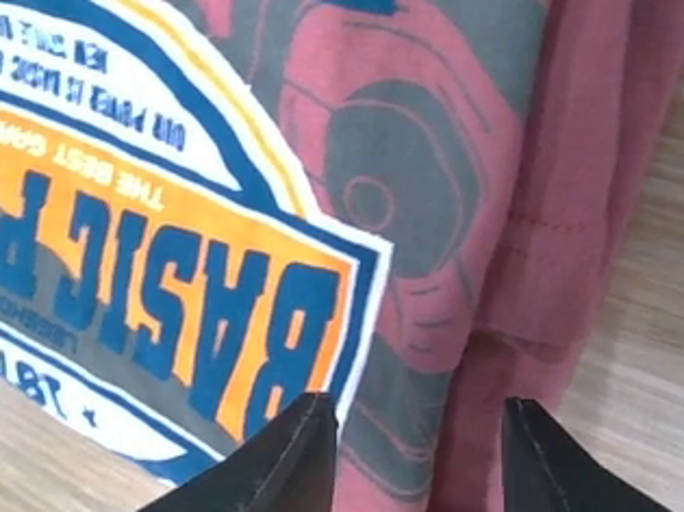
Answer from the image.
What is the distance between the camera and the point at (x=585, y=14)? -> 12.6 centimeters.
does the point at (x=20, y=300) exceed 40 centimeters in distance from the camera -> No.
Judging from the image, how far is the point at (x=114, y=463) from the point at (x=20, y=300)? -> 8.5 centimeters.
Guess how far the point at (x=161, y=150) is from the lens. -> 17.7 centimeters.
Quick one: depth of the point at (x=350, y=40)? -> 14.0 centimeters.
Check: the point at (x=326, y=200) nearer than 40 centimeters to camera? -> Yes.
